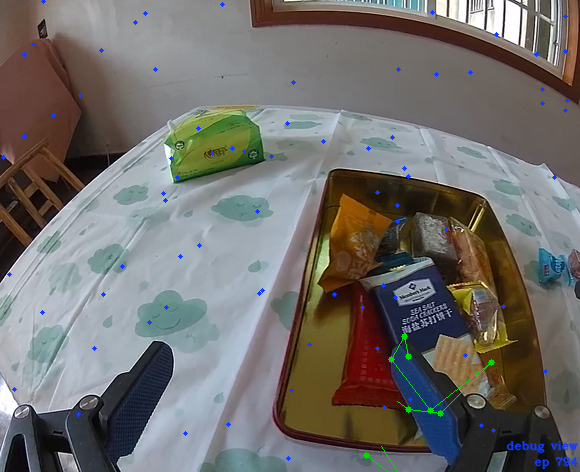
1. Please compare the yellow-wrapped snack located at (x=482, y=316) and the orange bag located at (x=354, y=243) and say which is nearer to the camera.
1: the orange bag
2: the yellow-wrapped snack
2
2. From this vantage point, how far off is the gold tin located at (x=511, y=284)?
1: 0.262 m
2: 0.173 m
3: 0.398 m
2
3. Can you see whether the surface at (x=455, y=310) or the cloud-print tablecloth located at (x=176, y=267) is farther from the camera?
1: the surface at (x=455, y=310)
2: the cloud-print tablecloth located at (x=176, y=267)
2
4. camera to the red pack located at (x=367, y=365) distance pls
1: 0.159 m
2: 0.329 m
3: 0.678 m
1
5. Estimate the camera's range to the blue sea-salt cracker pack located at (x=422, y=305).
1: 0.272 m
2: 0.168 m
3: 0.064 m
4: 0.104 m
2
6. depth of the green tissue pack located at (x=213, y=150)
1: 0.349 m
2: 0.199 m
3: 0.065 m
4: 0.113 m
1
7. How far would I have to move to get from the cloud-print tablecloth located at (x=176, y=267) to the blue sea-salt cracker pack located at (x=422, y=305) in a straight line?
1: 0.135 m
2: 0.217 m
2
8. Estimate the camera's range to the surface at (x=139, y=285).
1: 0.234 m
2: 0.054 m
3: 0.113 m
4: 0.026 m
1
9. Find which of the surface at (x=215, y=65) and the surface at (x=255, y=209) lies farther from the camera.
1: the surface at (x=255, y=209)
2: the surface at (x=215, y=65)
2
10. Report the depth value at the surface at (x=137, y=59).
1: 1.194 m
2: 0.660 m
1
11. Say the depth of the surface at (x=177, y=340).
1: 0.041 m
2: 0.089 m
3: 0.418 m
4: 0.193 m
4
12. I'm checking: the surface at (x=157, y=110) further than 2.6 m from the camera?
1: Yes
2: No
2
